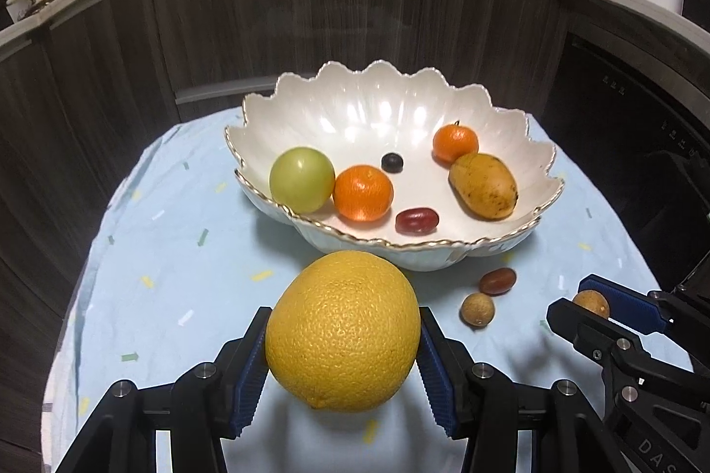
Q1. With x increasing toward the image's left edge, which of the dark red date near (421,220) or the green fruit near (301,174) has the smaller x?
A1. the dark red date

Q2. If a plate must go to the right of both the green fruit near (301,174) and the dark red date in the image, which one must it go beside, the green fruit near (301,174) or the dark red date?
A2. the dark red date

